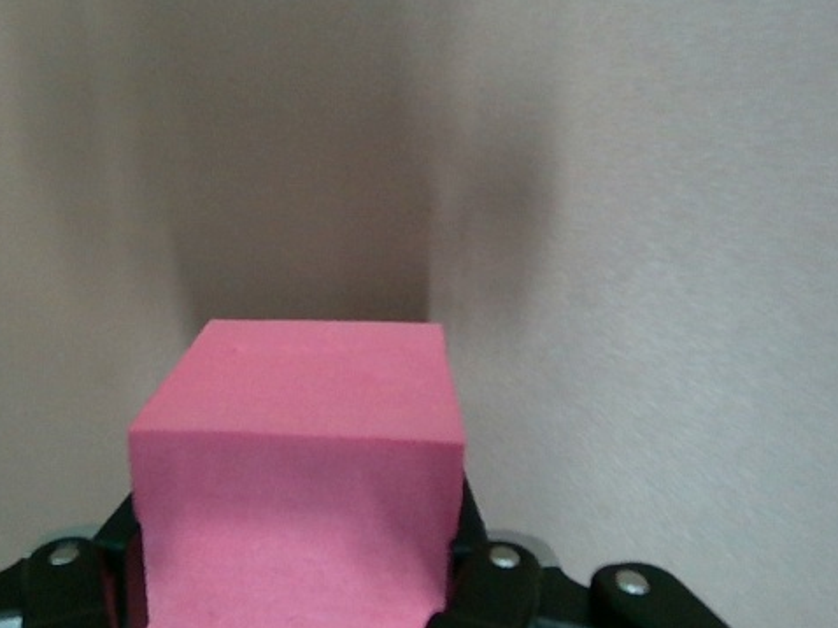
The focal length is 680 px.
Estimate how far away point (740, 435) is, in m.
0.174
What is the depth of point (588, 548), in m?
0.191
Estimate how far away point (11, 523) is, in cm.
23.9
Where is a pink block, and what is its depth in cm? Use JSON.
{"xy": [297, 449], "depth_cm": 11.8}
